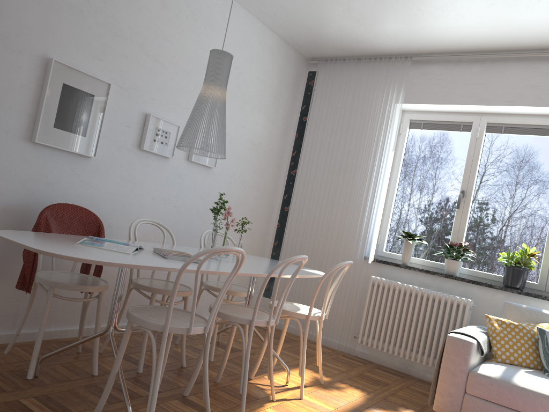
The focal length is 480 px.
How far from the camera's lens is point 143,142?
11.7 feet

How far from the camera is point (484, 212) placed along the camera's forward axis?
4285 mm

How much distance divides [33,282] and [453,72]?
382 cm

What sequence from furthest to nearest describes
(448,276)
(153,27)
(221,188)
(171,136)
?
(221,188) → (448,276) → (171,136) → (153,27)

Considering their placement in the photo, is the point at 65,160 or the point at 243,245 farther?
the point at 243,245

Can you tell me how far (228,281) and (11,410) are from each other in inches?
44.1

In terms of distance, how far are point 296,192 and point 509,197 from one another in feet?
6.63

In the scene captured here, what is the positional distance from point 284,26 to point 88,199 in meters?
2.48

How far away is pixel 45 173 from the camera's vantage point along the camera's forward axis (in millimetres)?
3007

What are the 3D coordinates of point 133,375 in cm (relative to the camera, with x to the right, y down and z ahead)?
(-85, 97, 286)

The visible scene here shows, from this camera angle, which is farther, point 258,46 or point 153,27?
point 258,46

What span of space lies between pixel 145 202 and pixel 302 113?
224cm

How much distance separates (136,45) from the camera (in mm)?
3414

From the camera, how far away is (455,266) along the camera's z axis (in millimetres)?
4138

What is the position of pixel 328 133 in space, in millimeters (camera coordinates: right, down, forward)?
(560, -828, 4895)

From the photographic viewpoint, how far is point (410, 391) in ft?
12.1

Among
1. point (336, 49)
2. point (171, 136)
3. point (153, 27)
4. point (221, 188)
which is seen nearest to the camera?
point (153, 27)

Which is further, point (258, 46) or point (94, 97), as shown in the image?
point (258, 46)

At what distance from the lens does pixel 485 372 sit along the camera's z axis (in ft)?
9.48

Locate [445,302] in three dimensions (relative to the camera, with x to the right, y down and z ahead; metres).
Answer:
(1.42, 0.74, 3.95)

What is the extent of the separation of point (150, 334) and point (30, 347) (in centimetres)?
132

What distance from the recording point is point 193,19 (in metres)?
3.81

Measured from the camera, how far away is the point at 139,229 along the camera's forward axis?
3686 millimetres
